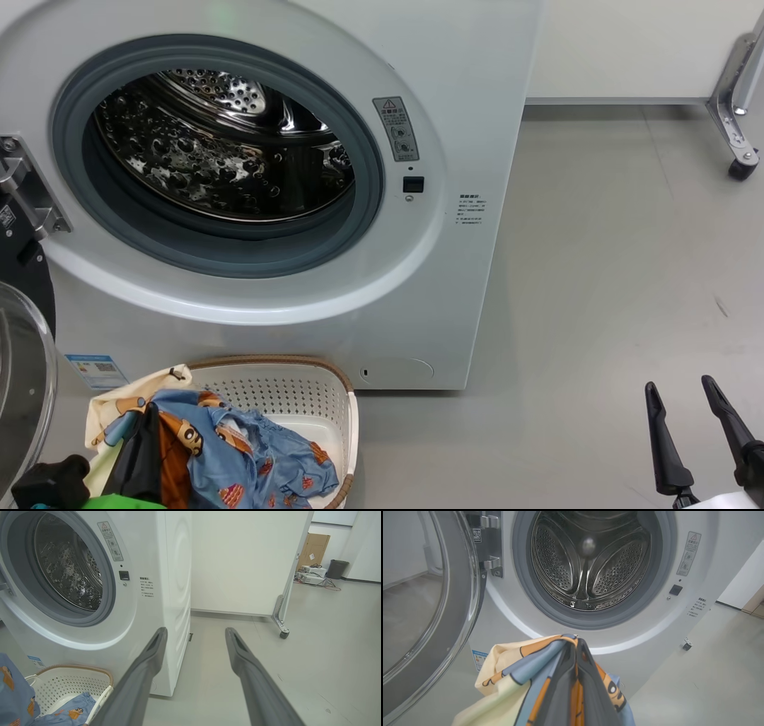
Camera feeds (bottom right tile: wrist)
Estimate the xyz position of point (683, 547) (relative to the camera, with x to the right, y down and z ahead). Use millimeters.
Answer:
(215, -152, 275)

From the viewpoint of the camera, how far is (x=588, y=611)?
386mm

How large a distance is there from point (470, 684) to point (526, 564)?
41.4 cm

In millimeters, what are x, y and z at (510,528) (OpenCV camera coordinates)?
(-126, -193, 286)

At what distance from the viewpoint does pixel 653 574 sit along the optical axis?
308 millimetres

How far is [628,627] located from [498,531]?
1.213 ft

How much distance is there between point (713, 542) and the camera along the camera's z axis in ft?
0.840

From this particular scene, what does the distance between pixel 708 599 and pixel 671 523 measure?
0.187 metres

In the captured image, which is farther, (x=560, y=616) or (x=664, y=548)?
(x=560, y=616)

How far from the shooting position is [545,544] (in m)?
0.595

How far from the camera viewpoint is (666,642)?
15.47 inches

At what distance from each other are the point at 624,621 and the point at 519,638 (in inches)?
11.49

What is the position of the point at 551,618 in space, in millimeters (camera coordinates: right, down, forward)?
(-61, -16, 396)

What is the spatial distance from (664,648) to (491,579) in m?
0.482

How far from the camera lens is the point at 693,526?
250 mm

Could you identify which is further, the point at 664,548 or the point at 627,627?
the point at 627,627

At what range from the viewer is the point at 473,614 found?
19.9cm

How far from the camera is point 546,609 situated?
1.239 feet

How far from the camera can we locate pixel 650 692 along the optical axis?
2.487ft

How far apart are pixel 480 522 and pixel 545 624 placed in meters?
0.253
